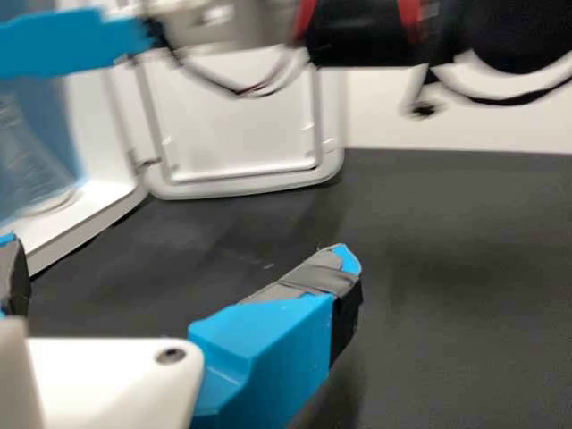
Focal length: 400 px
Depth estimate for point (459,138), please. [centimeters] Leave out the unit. 61.7
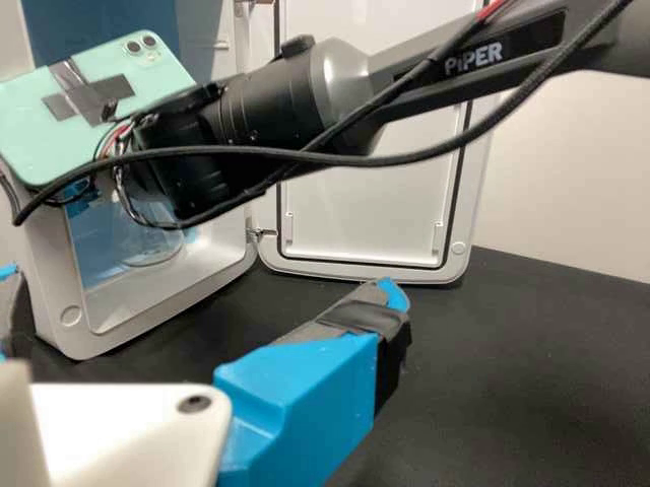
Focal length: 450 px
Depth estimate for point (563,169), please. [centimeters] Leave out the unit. 62.1
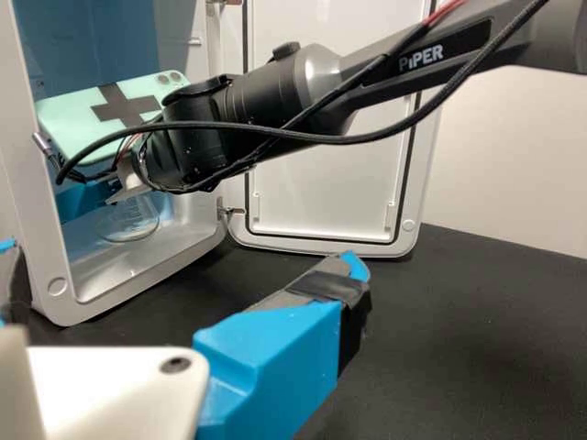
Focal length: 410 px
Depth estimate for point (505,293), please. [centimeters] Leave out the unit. 51.0
